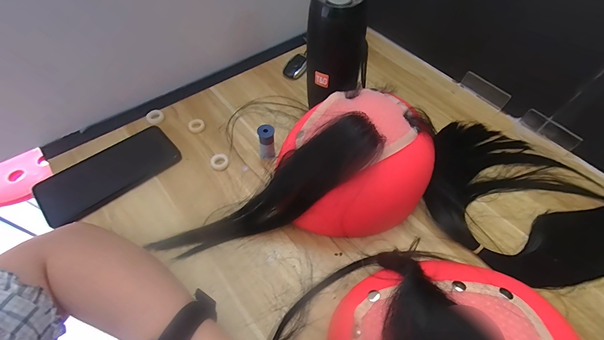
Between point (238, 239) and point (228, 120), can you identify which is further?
point (228, 120)

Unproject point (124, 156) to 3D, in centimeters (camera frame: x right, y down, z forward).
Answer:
(-25.7, -1.9, 41.4)

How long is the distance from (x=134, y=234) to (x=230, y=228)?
113 millimetres

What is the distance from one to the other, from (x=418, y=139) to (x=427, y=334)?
0.580 ft

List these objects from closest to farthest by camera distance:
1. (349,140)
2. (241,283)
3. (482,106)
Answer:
1. (349,140)
2. (241,283)
3. (482,106)

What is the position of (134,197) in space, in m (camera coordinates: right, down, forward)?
(-0.212, 0.035, 0.364)

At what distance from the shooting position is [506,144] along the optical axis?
0.431 m

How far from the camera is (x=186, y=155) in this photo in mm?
403

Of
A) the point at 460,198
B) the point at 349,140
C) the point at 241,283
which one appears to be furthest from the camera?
the point at 460,198

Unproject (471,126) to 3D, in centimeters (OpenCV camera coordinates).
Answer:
(27.3, -7.0, 45.0)

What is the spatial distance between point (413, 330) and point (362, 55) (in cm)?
29.0

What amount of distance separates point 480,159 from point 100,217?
0.519 metres

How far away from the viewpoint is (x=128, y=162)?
1.390ft

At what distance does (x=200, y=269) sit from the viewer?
317 millimetres

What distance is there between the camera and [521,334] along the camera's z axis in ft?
0.590

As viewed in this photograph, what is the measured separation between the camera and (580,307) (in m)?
0.302

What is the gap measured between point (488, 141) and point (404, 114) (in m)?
0.236

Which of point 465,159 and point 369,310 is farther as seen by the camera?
point 465,159

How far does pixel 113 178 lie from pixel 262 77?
0.280 metres

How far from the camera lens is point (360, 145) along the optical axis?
0.866ft

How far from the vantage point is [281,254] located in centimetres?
32.7

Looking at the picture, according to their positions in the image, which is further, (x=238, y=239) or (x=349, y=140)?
(x=238, y=239)

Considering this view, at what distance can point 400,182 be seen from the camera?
0.934 feet
